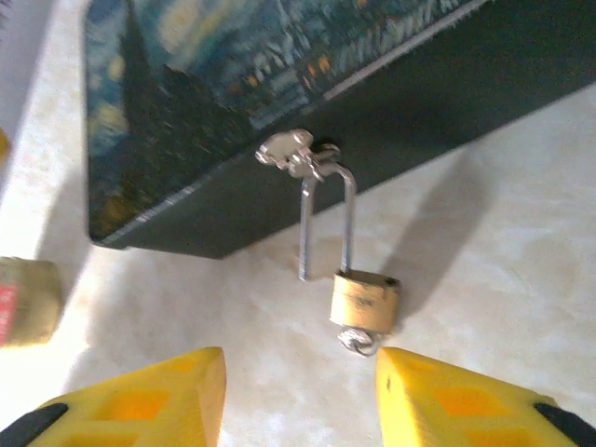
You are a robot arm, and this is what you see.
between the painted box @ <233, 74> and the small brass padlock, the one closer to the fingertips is the small brass padlock.
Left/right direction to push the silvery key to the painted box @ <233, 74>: left.
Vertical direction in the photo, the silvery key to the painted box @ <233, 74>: up.
